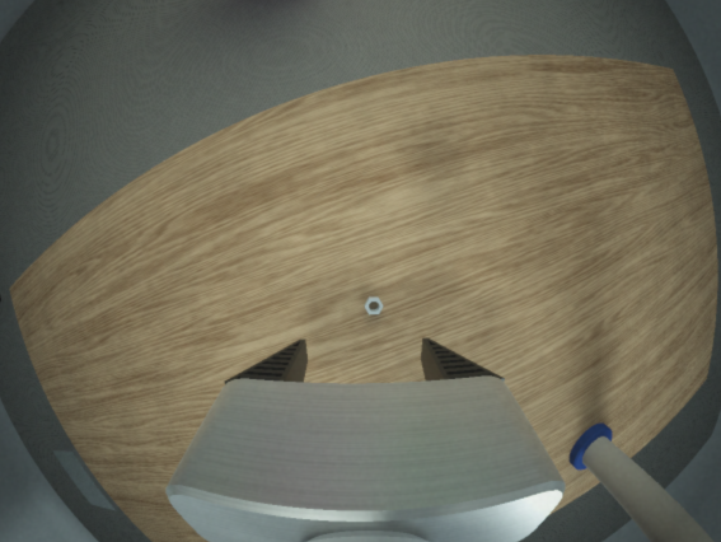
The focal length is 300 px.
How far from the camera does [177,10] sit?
101.2 centimetres

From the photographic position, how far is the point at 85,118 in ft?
3.498

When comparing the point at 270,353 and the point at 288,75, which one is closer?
the point at 270,353

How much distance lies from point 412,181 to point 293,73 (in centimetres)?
120.3

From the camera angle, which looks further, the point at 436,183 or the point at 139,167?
the point at 139,167

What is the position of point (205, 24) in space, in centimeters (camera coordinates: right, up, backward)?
(-84.3, 132.6, -104.2)

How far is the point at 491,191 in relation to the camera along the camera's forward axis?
28.6 centimetres

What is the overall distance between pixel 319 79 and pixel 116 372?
129.2 cm

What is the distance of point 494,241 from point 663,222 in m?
0.357

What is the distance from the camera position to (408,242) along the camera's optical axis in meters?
0.291

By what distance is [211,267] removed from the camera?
288 millimetres

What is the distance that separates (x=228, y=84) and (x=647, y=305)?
1631 millimetres

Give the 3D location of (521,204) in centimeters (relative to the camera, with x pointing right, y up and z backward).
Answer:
(17.9, 7.4, -28.9)

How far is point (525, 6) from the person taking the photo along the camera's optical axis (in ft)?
3.475

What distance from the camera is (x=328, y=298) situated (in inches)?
11.61

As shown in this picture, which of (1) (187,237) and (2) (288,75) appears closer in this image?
(1) (187,237)

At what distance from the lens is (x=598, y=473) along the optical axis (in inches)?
10.53

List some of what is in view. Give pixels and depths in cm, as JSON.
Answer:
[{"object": "nut", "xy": [375, 311], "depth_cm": 29.1}]
